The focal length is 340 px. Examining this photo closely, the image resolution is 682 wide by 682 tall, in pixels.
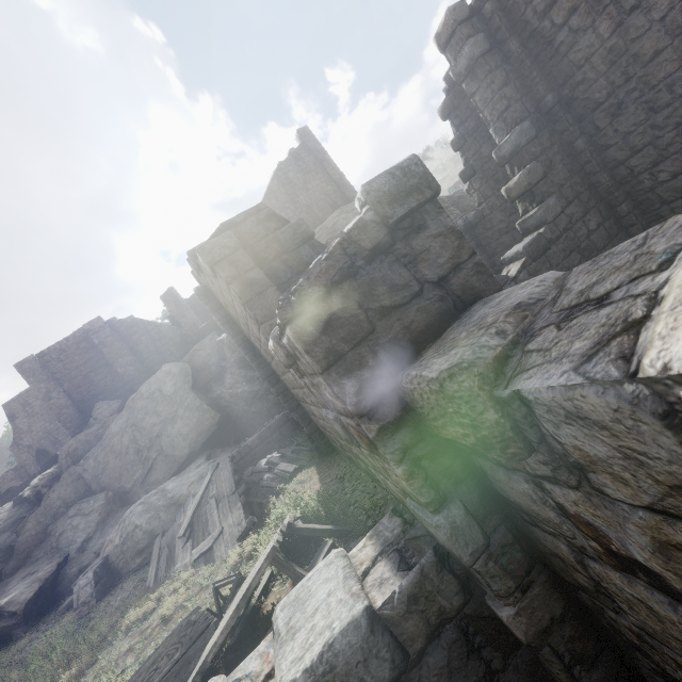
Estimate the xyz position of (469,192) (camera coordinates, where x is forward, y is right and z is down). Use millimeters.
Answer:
(12438, 4683, -5422)

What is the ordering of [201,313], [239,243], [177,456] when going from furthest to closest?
[201,313] > [177,456] > [239,243]

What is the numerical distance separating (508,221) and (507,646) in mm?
12401

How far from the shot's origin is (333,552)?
275cm

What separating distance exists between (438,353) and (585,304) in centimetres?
66

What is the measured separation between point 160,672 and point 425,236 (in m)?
7.17

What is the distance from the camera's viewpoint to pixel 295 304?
1.87 metres

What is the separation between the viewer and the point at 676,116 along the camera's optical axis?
718cm

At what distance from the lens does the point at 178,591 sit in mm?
8258

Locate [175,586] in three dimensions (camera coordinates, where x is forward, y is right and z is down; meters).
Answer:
(8.53, -4.15, 6.15)

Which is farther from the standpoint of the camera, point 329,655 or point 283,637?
point 283,637

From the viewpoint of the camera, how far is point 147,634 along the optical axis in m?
7.29

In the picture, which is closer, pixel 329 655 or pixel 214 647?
pixel 329 655

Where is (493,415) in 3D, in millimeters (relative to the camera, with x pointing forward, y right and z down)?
(1258, 564, 273)

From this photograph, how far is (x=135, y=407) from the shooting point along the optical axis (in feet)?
69.0

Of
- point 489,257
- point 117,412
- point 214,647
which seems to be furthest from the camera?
point 117,412

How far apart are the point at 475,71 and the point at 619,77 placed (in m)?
3.13

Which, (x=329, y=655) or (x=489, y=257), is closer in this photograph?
(x=329, y=655)

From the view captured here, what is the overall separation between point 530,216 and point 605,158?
2.40m

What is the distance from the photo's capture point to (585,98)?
8.18 metres

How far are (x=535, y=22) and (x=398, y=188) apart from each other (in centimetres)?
982

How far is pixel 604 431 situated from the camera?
36.3 inches

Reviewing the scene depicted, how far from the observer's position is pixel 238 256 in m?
6.30
